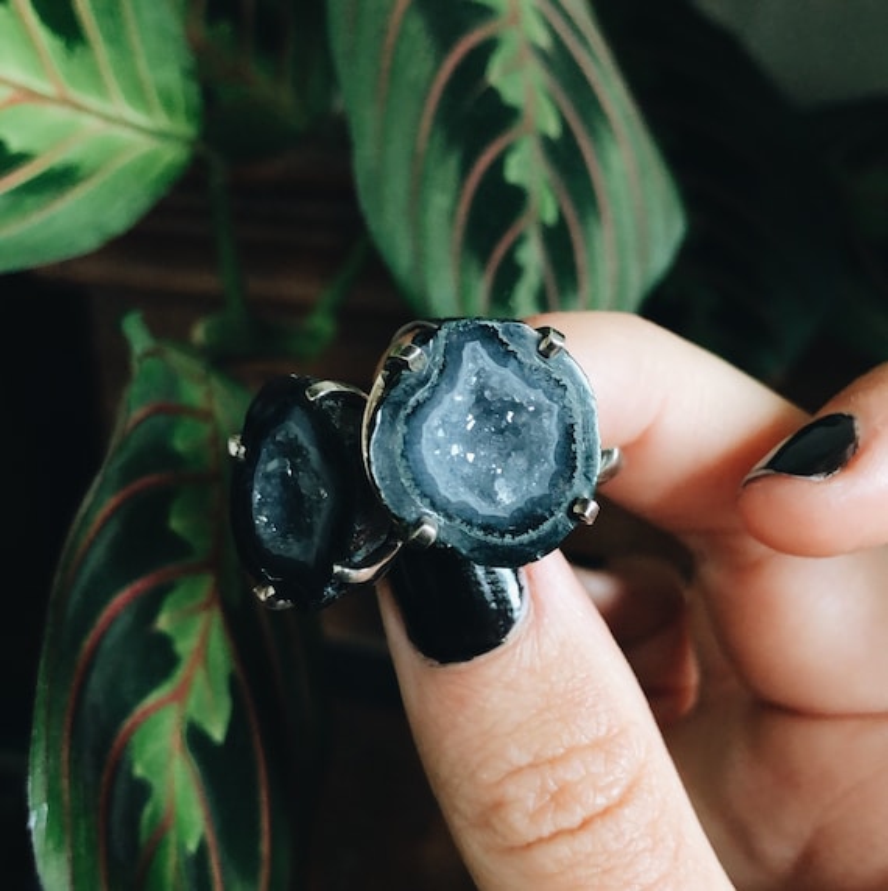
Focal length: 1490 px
Input: which is nearer, the blue geode stone at 485,441 or the prayer plant leaf at 169,667
Output: The closer one is the blue geode stone.
Input: 31 cm: is point 623,299 farther than that from the camera?
Output: No.
Input: So how far away from us is point 74,653 in this picture? Roughly is fine.
Output: The depth is 16 cm.
